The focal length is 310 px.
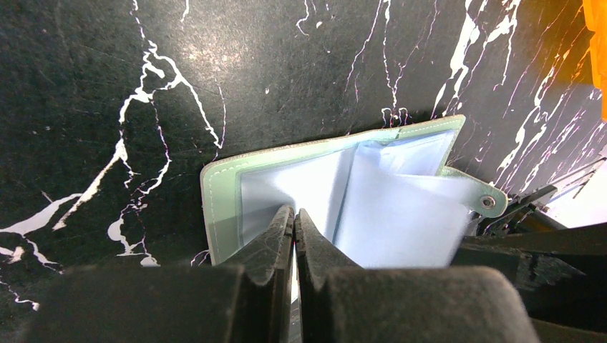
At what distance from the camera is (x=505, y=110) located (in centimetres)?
22.8

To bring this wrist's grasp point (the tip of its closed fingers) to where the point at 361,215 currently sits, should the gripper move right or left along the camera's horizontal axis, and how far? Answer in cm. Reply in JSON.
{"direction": "right", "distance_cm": 3.8}

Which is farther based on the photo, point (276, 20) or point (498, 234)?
point (498, 234)

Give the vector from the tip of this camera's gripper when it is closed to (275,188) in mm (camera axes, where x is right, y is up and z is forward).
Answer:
(-8, 12, -10)

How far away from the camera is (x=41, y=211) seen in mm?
92

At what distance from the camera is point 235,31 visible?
9.5 cm

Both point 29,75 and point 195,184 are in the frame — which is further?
point 195,184

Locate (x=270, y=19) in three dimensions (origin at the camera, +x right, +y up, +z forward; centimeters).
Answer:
(-0.9, 5.0, 9.8)

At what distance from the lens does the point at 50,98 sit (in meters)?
0.079

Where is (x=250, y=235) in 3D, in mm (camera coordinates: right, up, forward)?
(-23, -29, 147)

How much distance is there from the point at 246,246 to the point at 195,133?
0.042 meters

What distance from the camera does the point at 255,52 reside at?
101 mm

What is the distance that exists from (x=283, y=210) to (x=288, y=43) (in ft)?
0.220

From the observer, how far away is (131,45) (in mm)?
82

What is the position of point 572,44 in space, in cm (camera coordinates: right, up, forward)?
(20.6, 9.8, 22.9)

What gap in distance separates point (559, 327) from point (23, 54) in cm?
19.3

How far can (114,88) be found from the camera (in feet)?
0.280

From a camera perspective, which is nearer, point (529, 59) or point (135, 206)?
point (135, 206)

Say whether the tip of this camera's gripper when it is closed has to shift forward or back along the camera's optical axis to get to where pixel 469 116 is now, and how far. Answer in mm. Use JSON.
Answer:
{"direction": "forward", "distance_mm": 55}

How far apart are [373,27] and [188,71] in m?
0.074

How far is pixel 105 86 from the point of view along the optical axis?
84mm

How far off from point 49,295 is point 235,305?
0.063ft

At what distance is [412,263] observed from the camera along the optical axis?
156 mm

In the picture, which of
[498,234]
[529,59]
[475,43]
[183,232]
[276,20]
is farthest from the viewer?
[498,234]

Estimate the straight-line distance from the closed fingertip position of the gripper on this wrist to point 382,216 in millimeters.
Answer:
51

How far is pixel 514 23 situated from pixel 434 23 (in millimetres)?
72

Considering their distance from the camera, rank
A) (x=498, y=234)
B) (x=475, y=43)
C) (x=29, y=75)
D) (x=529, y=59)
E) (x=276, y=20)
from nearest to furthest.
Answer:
(x=29, y=75), (x=276, y=20), (x=475, y=43), (x=529, y=59), (x=498, y=234)
